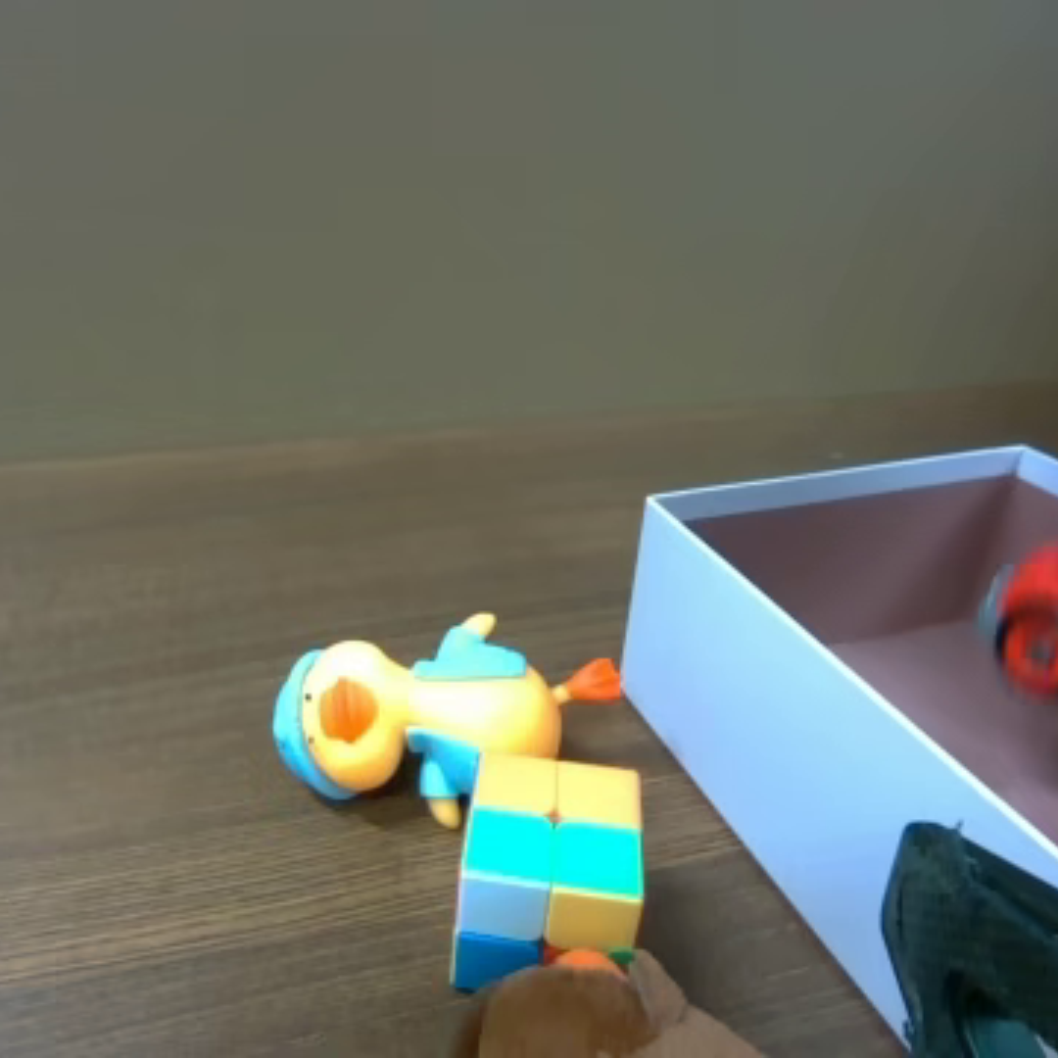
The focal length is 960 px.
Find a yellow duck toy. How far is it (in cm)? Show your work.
Position in the image: (454, 706)
Edge pixels: (285, 757), (619, 690)
Apparent size = √((619 - 285)² + (757 - 690)²) = 341 px
True size ≈ 12.2 cm
Distance = focal length · true size / apparent size = 960 · 12.2 / 341 = 34.3 cm
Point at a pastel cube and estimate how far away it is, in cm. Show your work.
Position in the image: (598, 792)
Edge pixels: (557, 790), (639, 798)
Apparent size = √((639 - 557)² + (798 - 790)²) = 82 px
True size ≈ 2.4 cm
Distance = focal length · true size / apparent size = 960 · 2.4 / 82 = 28.1 cm
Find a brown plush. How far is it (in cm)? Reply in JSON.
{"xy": [565, 1012], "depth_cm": 20.7}
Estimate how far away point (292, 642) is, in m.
0.430
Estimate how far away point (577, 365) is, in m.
0.660
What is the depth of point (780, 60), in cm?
59.2
